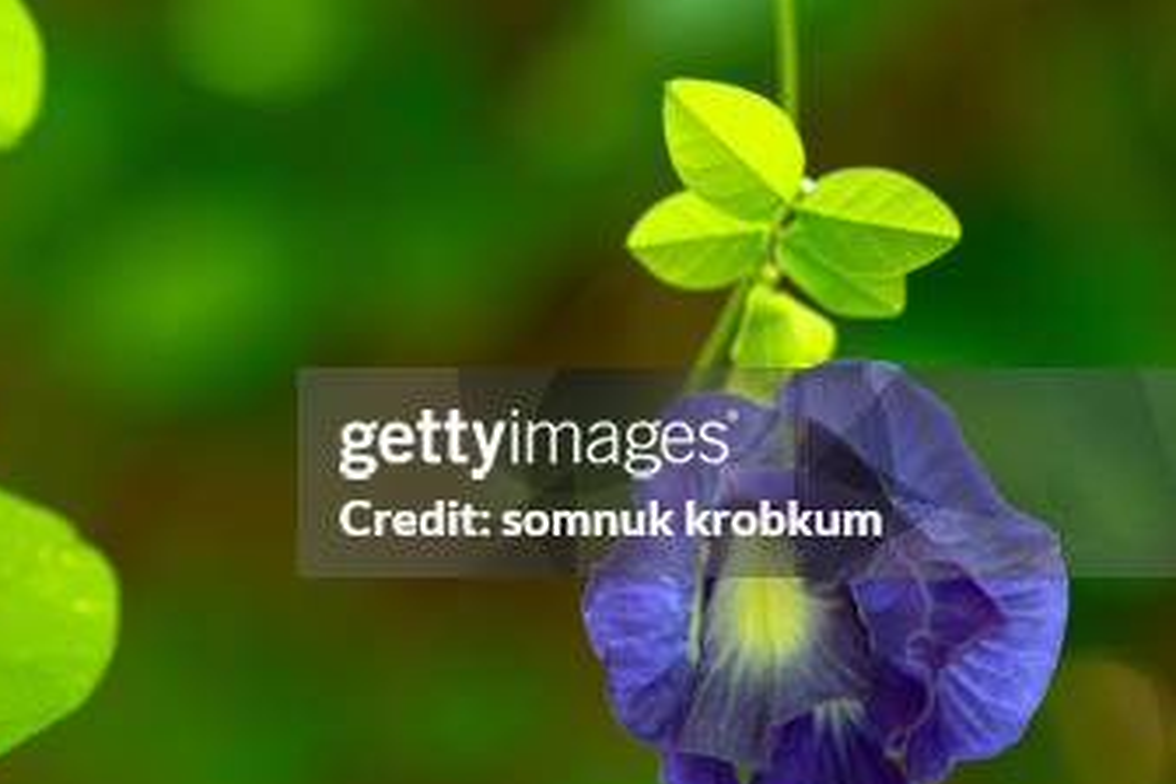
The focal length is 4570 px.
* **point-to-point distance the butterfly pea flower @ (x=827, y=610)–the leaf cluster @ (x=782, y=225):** 36mm
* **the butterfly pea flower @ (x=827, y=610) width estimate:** 41mm
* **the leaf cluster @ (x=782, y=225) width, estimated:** 25mm
